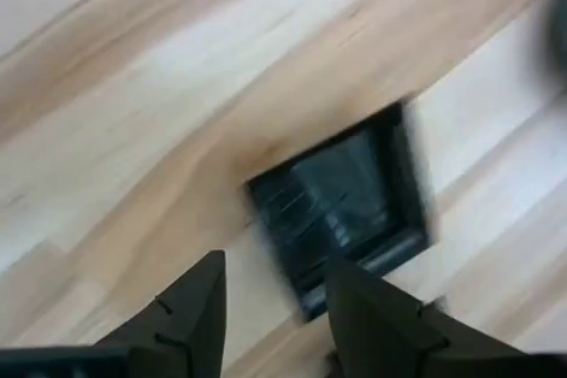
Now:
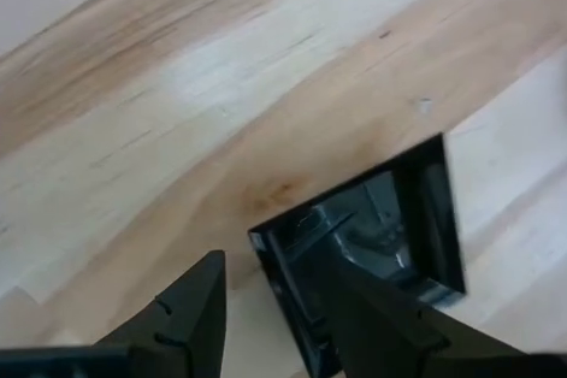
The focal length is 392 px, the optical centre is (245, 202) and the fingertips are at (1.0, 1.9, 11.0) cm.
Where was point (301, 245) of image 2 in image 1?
[286, 199]
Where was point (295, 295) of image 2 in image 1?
[283, 244]
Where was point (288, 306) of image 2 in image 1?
[277, 254]
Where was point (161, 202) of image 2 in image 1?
[162, 167]
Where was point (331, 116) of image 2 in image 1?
[308, 85]
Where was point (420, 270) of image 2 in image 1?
[394, 220]
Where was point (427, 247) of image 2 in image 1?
[402, 199]
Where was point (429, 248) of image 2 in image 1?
[403, 200]
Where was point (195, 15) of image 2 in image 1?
[179, 4]
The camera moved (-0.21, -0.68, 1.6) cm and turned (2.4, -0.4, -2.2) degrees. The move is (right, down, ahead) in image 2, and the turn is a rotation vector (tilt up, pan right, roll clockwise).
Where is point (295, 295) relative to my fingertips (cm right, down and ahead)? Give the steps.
In image 1: (283, 244)
Lens distortion: small
With the camera's turn undone = (283, 244) rotated by (-2.4, 0.4, 2.2) degrees = (284, 262)
Parallax in y = 262 - 295 = -33 px
Pixels from centre = 262 - 202 = 60 px
Depth = (focal length × move down - pixels from centre × move ahead) / parallax = (392 × (-0.68) - 60 × 1.6) / (-33) = (-266.56 - 96) / (-33) = -362.56 / (-33) = 11.0 cm
Right of the camera = (x - centre x) × depth / focal length = (295 - 245) × 11.0 / 392 = 1.4 cm
Down from the camera = (y - centre y) × depth / focal length = (295 - 202) × 11.0 / 392 = 2.6 cm
Offset = (right, down, depth) - fingertips = (1.4, 2.6, 11.0) - (1.0, 1.9, 11.0) = (0.4, 0.7, 0.0) cm
Is that point where the fingertips would close? yes
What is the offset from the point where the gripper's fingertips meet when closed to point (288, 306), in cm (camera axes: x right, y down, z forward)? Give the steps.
In image 1: (277, 254)
Lens distortion: small
With the camera's turn undone = (277, 254) rotated by (-2.4, 0.4, 2.2) degrees = (278, 272)
Parallax in y = 272 - 306 = -34 px
Pixels from centre = 272 - 202 = 70 px
Depth = (focal length × move down - pixels from centre × move ahead) / parallax = (392 × (-0.68) - 70 × 1.6) / (-34) = (-266.56 - 112) / (-34) = -378.56 / (-34) = 11.1 cm
Right of the camera = (x - centre x) × depth / focal length = (288 - 245) × 11.1 / 392 = 1.2 cm
Down from the camera = (y - centre y) × depth / focal length = (306 - 202) × 11.1 / 392 = 2.9 cm
Offset = (right, down, depth) - fingertips = (1.2, 2.9, 11.1) - (1.0, 1.9, 11.0) = (0.2, 1.0, 0.1) cm
Is that point where the fingertips would close? maybe
